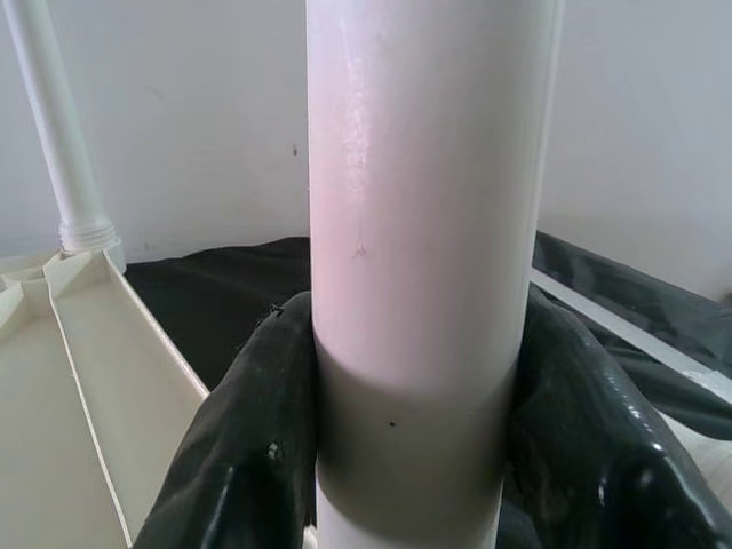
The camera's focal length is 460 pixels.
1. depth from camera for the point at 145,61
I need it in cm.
46.2cm
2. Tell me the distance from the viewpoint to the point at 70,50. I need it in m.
0.436m
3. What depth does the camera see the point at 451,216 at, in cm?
6.0cm
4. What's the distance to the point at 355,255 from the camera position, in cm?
6.5cm
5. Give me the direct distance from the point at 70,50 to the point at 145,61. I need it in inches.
2.5in
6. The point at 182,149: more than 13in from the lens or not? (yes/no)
yes
